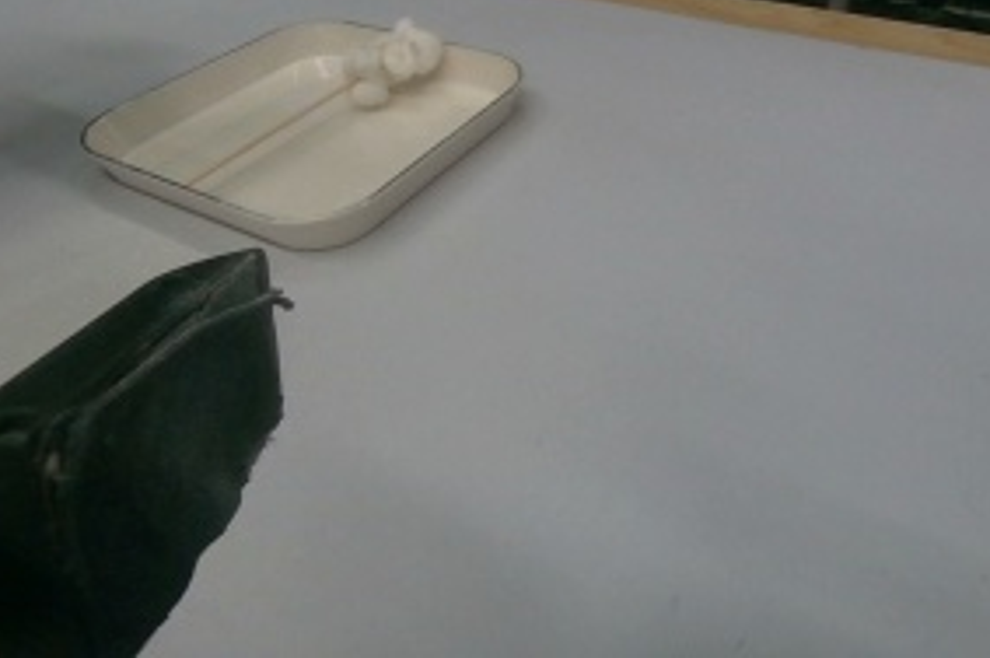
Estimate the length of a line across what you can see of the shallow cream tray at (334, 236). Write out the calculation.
Actual size: about 15.4 cm
Edges: (175, 203), (479, 51)
Size in pixels = sqrt((479 - 175)^2 + (203 - 51)^2) = 340 px
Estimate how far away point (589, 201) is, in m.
0.298
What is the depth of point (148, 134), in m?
0.342
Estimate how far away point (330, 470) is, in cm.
20.2
